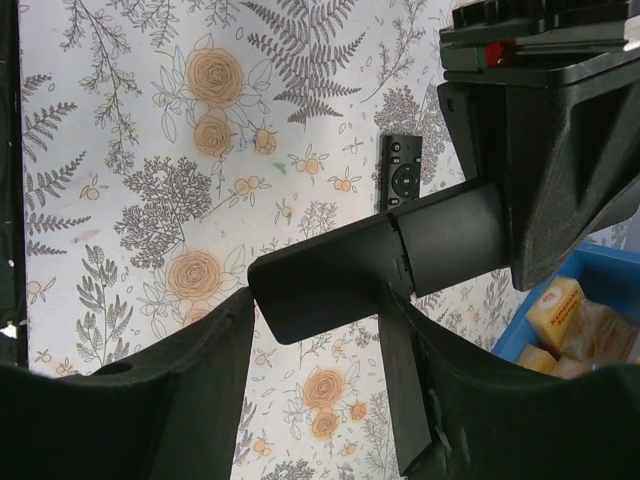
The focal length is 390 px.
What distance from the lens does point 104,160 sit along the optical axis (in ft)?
0.85

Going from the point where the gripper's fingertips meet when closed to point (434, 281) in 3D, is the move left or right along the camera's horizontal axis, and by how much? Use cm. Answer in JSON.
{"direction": "right", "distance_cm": 4.5}

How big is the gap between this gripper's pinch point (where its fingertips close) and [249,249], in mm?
178

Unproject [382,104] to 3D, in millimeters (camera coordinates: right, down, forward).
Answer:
(54, -121, 340)

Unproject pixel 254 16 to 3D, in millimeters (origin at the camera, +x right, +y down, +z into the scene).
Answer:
(-47, -164, 280)

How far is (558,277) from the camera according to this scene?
1.565 ft

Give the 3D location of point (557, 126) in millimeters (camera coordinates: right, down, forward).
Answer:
(63, -31, 104)

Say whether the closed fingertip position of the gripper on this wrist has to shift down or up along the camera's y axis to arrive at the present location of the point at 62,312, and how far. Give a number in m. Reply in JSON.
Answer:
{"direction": "down", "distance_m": 0.028}

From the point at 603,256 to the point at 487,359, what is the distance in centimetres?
47.5

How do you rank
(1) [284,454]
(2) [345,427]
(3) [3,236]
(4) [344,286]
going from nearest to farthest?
(4) [344,286] < (3) [3,236] < (1) [284,454] < (2) [345,427]

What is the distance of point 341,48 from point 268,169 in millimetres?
114

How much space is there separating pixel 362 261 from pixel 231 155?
0.18 m

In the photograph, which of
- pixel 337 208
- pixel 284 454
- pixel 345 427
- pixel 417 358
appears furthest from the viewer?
pixel 345 427

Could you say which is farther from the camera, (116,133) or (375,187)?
(375,187)

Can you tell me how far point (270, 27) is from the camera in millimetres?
286

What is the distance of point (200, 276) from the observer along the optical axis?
12.02 inches

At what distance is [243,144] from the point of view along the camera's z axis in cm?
29.7

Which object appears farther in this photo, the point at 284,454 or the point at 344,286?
the point at 284,454

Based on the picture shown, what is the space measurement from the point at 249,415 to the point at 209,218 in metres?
0.18

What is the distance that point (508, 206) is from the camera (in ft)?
0.45

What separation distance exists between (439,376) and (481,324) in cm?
42.5

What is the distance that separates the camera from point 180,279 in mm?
299

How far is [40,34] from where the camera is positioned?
0.23 m

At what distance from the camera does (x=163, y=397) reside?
6.1cm

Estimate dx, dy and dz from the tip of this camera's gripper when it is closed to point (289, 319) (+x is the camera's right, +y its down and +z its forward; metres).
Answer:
(-0.010, 0.010, 0.001)

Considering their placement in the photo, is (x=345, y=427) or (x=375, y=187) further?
(x=345, y=427)
